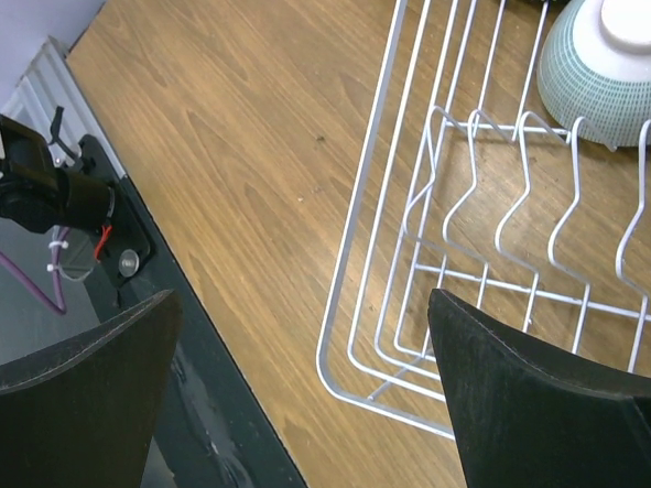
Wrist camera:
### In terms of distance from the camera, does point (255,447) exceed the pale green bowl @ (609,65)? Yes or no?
Yes.

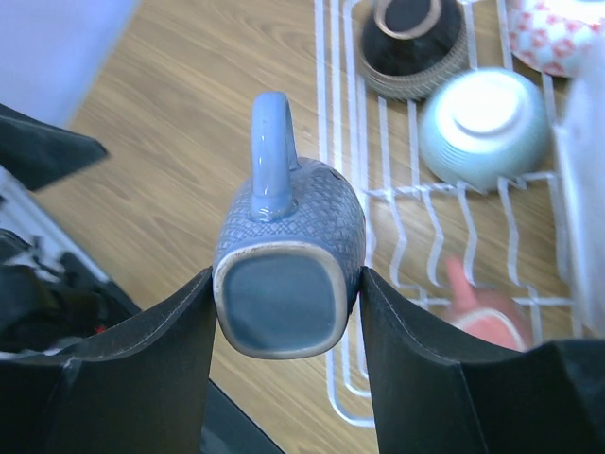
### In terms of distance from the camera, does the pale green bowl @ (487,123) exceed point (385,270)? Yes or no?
No.

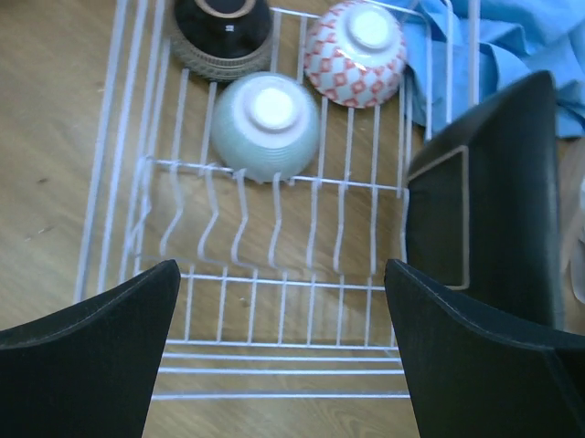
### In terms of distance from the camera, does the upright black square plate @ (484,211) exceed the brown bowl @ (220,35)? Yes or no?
No.

